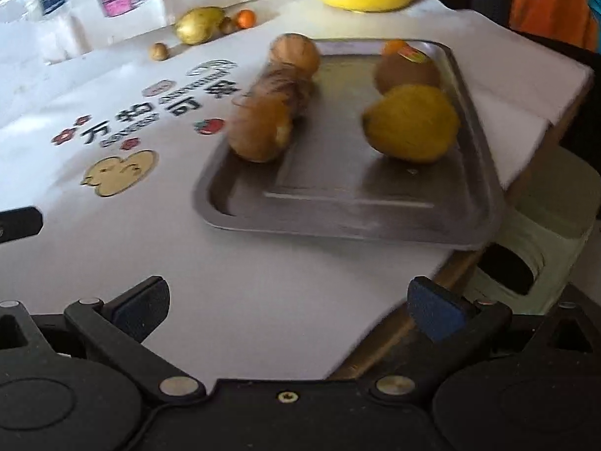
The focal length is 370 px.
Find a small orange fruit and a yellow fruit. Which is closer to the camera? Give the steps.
Small orange fruit: at (247, 18), depth ≈ 51.4 cm
Yellow fruit: at (414, 123), depth ≈ 22.6 cm
Compare the depths: 22.6 < 51.4
Closer: yellow fruit
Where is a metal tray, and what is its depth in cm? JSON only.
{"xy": [332, 185], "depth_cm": 25.6}
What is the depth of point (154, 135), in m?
0.332
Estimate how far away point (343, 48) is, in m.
0.414
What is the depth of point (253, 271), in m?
0.210
